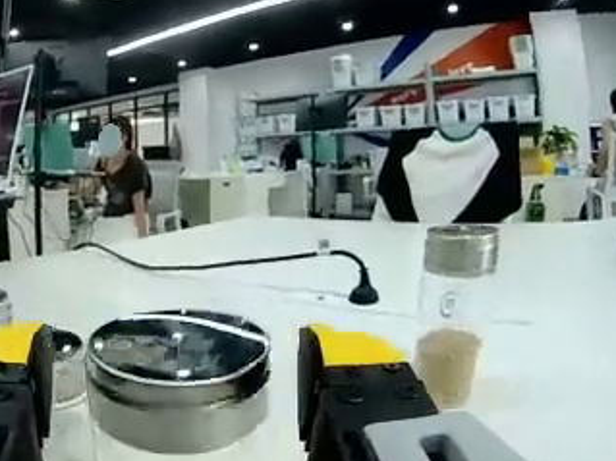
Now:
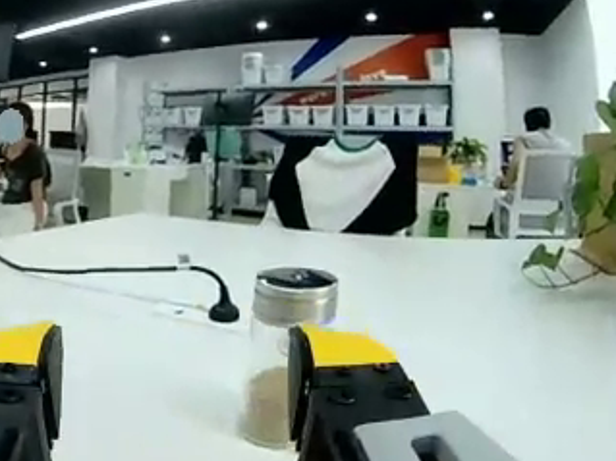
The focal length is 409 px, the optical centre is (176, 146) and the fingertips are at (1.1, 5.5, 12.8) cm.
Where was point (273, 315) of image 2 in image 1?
[449, 263]
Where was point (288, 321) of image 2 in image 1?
[460, 271]
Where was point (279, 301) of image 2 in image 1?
[454, 247]
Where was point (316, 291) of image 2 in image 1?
[482, 238]
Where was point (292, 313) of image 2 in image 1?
[464, 261]
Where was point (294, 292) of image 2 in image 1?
[465, 237]
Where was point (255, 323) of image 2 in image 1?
[429, 279]
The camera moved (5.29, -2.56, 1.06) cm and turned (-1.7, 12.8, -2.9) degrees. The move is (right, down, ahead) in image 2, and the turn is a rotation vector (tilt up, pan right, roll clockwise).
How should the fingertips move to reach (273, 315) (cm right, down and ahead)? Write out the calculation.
Same point in image 1: (449, 263)
Lens distortion: too large to triangulate
Estimated depth ~ 22.1 cm
Right of the camera ~ 5.7 cm
Down from the camera ~ 10.0 cm
Offset = (right, down, depth) - fingertips = (5.7, 10.0, 22.1) - (1.1, 5.5, 12.8) = (4.6, 4.5, 9.3) cm
Is that point where the fingertips would close? no
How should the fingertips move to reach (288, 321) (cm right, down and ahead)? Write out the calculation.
Same point in image 1: (460, 271)
Lens distortion: too large to triangulate
Estimated depth ~ 21.5 cm
Right of the camera ~ 6.5 cm
Down from the camera ~ 10.2 cm
Offset = (right, down, depth) - fingertips = (6.5, 10.2, 21.5) - (1.1, 5.5, 12.8) = (5.4, 4.7, 8.7) cm
Is that point where the fingertips would close? no
